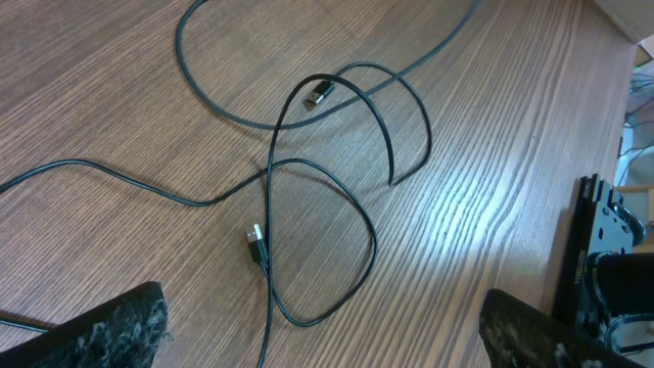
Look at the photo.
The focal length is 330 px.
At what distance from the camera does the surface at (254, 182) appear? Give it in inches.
10.9 inches.

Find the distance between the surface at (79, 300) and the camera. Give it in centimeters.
21.3 centimeters.

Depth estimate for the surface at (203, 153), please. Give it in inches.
10.6 inches.

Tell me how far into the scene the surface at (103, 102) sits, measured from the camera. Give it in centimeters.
25.0 centimeters.

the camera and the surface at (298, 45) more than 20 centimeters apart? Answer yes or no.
Yes.

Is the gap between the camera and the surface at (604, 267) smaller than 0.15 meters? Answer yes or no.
No.

